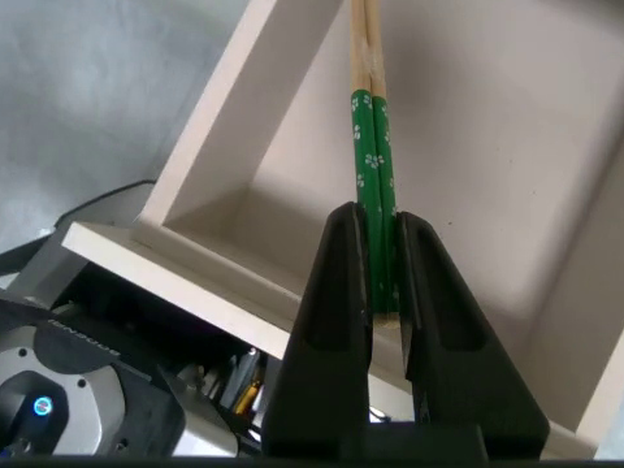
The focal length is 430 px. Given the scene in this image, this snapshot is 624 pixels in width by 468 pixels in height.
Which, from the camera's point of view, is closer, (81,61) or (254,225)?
(254,225)

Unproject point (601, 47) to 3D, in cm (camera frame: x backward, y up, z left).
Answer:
(-41.3, 19.5, -30.1)

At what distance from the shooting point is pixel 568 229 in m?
0.41

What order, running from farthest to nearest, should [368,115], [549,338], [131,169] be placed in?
[131,169] → [549,338] → [368,115]

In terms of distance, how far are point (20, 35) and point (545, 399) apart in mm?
1129

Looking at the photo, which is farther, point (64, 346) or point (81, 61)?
point (81, 61)

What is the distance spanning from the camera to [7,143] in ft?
3.09

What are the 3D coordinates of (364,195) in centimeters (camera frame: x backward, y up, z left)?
(-12.9, 1.2, -1.6)

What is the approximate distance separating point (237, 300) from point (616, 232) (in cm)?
31.1

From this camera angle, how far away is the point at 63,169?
3.017 feet

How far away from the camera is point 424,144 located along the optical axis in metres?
0.43

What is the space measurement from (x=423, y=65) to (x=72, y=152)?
771 mm

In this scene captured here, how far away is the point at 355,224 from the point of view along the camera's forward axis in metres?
0.12

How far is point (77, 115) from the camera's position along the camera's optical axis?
90.6 centimetres

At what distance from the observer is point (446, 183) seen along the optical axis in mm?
428

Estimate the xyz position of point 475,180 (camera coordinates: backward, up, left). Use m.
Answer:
(-0.424, 0.056, -0.169)

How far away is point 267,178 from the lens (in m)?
0.45

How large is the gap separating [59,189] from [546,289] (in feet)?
3.06

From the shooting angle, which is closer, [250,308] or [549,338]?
[250,308]

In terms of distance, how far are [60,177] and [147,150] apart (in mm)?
203

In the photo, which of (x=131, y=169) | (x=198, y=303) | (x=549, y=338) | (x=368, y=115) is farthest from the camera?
(x=131, y=169)

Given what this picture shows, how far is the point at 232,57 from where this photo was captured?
313 mm

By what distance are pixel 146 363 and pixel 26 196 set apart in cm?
72.2
